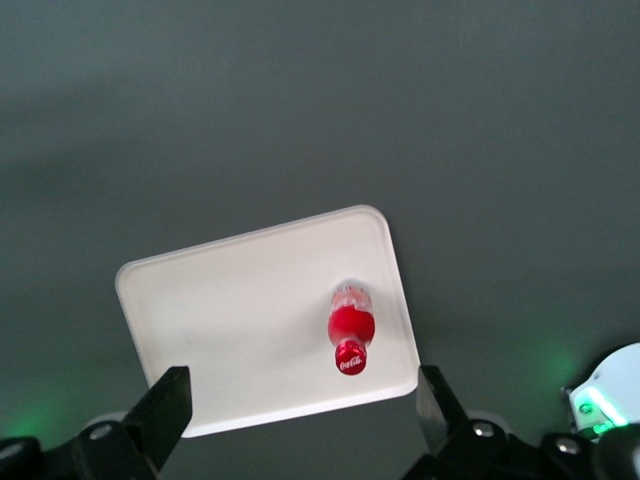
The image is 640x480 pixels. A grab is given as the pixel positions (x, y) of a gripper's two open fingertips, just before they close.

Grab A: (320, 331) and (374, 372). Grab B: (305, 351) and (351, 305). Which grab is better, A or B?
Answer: A

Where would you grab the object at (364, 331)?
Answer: [[324, 344], [374, 341]]

